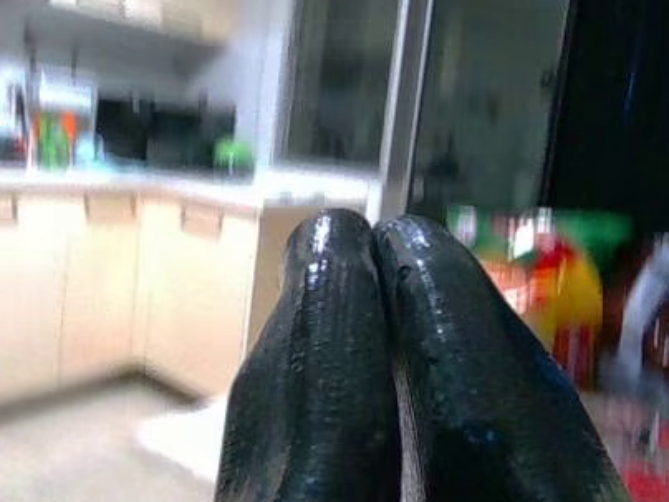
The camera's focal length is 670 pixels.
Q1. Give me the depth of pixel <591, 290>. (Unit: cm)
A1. That's 43.5 centimetres.

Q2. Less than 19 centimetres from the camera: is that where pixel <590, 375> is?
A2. no

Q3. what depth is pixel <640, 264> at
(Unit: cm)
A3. Close to 46.0 centimetres.

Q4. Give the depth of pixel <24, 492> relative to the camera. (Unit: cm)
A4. Approximately 37.0 centimetres.

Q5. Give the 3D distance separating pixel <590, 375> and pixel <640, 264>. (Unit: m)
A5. Straight line: 0.092 metres.

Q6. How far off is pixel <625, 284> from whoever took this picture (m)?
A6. Roughly 0.440 metres from the viewpoint.

